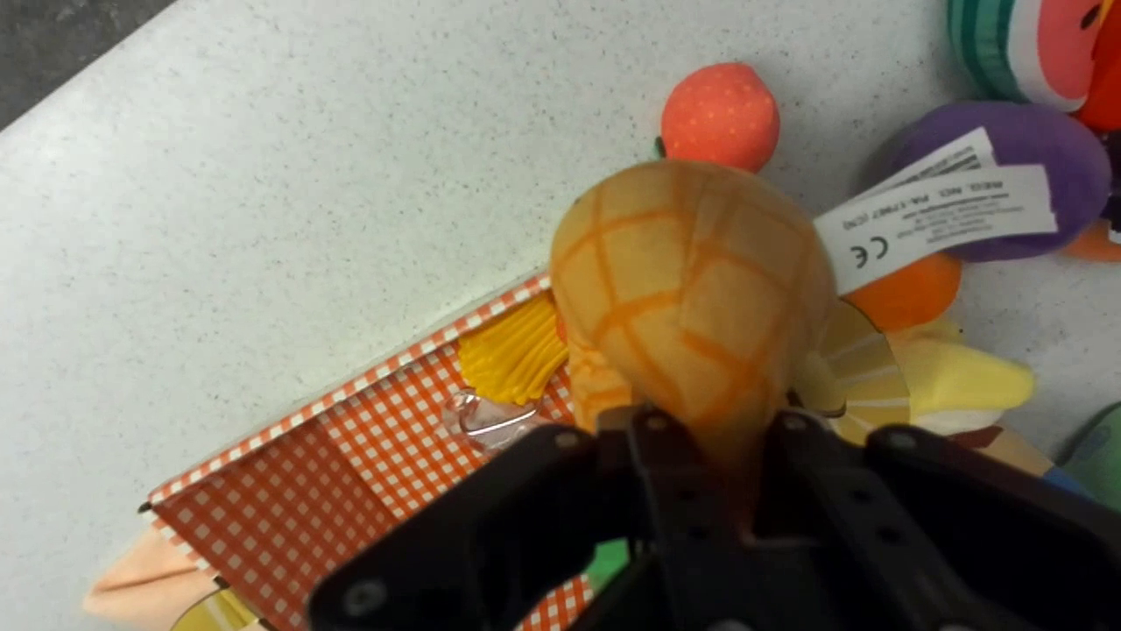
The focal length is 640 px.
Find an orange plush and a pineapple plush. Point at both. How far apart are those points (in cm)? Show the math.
Orange plush: at (916, 294), depth ≈ 30.6 cm
Pineapple plush: at (692, 280), depth ≈ 13.5 cm
Difference across the image ≈ 14.1 cm
Depth difference = 30.6 - 13.5 = 17.1 cm
Total distance = √(difference across the image² + depth difference²) = √(14.1² + 17.1²) = 22.2 cm
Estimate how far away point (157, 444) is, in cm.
38.7
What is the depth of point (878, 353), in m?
0.235
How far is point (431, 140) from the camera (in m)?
0.318
